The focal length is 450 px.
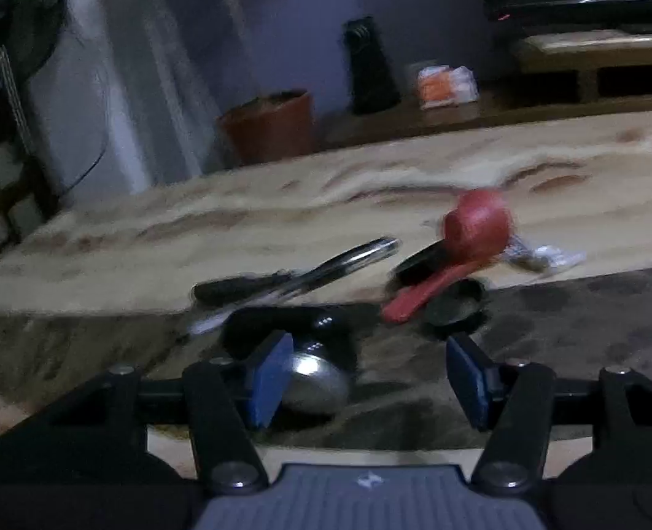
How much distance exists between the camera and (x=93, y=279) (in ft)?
1.311

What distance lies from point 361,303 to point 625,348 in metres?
0.145

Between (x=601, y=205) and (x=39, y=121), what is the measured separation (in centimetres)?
143.7

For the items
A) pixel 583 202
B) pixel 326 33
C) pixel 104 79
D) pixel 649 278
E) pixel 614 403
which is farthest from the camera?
pixel 326 33

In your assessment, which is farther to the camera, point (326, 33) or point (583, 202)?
point (326, 33)

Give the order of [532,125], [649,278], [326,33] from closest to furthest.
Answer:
1. [649,278]
2. [532,125]
3. [326,33]

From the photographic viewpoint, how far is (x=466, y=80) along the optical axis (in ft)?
3.284

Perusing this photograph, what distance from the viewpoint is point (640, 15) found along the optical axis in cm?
79.7

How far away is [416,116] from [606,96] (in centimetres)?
44.7

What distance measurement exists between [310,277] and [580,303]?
0.520ft

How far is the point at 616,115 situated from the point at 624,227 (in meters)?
0.241

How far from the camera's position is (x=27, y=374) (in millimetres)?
288

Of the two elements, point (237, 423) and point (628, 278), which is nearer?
point (237, 423)

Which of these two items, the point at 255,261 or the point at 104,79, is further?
the point at 104,79

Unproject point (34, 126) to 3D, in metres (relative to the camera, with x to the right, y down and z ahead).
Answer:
(-0.916, -0.402, 1.167)

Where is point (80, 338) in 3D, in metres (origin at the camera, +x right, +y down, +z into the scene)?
(-0.189, 0.058, 0.312)

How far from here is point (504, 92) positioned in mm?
1004

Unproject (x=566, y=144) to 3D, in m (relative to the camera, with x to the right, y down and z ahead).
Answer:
(0.220, -0.109, 0.369)

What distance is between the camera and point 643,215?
9.64 inches

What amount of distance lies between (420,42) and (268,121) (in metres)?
0.563

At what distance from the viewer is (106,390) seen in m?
0.082

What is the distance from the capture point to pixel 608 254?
0.228 meters

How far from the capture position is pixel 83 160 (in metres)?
1.184
